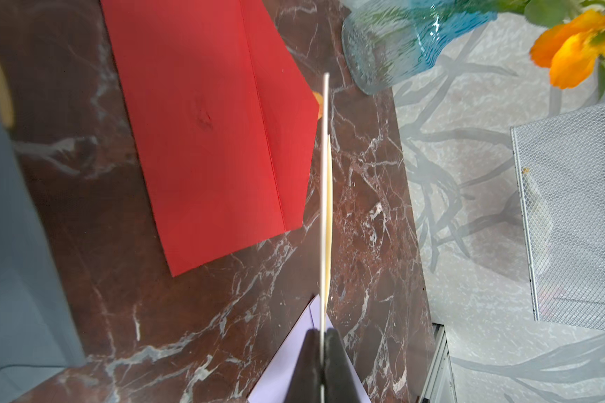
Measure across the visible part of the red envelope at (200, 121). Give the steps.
Physical size ≈ 15.1 cm
Edge pixels: (135, 138), (311, 94)
Size in the image = √((311 - 135)² + (138 - 94)²) = 181 px
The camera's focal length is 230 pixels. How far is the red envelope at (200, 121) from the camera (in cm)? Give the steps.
Depth = focal length × physical size / size in the image = 230 × 15.1 / 181 = 19.2 cm
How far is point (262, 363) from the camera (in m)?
0.208
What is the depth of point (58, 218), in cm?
12.2
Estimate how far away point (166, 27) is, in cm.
17.3
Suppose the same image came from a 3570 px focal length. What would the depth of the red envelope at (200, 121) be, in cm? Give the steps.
Depth = focal length × physical size / size in the image = 3570 × 15.1 / 181 = 297.8 cm
